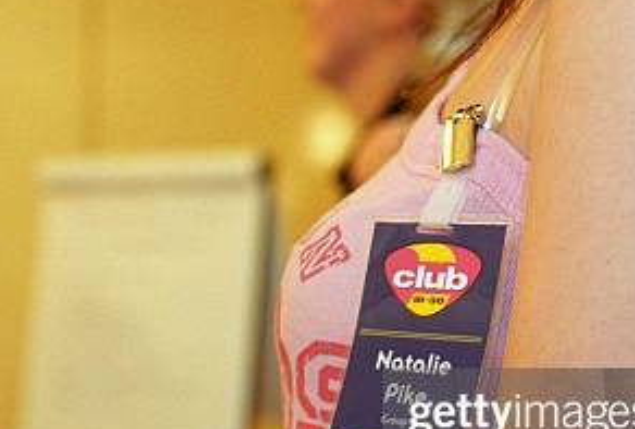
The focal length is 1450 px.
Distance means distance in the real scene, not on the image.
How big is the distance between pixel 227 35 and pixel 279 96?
0.92 ft

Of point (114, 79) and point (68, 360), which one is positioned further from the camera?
point (114, 79)

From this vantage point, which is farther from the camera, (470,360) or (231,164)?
(231,164)

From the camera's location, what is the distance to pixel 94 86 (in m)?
5.10

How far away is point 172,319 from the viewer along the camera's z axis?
10.1ft

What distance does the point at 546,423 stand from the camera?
50 centimetres

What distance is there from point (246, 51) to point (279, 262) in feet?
7.21

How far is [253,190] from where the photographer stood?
3.01 m

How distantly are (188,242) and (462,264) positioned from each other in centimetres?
254

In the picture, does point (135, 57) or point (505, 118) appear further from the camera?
point (135, 57)

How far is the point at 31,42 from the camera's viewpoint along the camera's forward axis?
5.02m

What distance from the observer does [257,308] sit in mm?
2978

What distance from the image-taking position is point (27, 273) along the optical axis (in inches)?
194

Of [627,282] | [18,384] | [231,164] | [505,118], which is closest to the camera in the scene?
[627,282]

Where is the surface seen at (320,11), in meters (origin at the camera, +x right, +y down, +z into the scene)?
(0.01, -0.35, 2.55)

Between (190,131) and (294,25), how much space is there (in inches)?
20.7

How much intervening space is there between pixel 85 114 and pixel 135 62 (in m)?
0.25

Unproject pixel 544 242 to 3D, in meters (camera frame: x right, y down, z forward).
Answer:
(0.08, 0.01, 0.50)

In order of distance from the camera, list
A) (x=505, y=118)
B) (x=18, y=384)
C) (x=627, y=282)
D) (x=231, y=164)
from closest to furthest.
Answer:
(x=627, y=282) → (x=505, y=118) → (x=231, y=164) → (x=18, y=384)

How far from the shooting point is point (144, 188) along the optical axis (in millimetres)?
3139

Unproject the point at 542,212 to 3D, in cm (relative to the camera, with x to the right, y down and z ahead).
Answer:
(8, 0, 50)

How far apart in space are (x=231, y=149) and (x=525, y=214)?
458 centimetres

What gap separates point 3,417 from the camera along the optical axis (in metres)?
4.88
